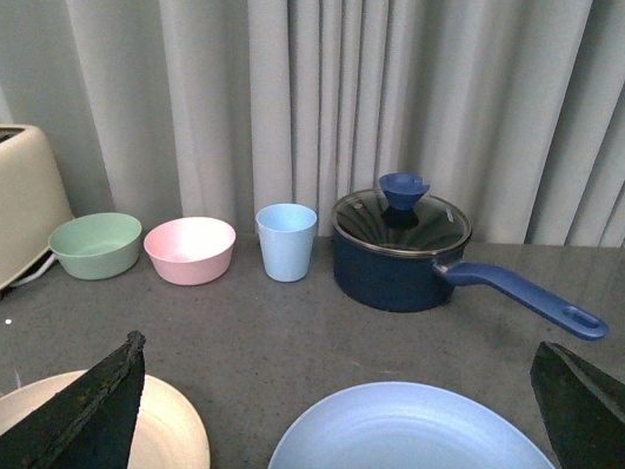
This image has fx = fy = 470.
**Question:** Is the light blue plate located at <418, 462> on the left or right of the gripper as seen in the photo?
[A] right [B] left
**Answer:** A

**Question:** Is the cream-beige plate located at <172, 449> on the left or right of the gripper as seen in the photo?
[A] left [B] right
**Answer:** A

**Question:** Is the light blue plate located at <418, 462> still farther away than 30 centimetres along the line the tool tip is pointing?
[A] No [B] Yes
**Answer:** A

**Question:** So how far away from us is the cream-beige plate located at <172, 449> in this picture?
[A] 24.6 centimetres [B] 16.1 centimetres [C] 10.5 centimetres [D] 37.6 centimetres
**Answer:** D

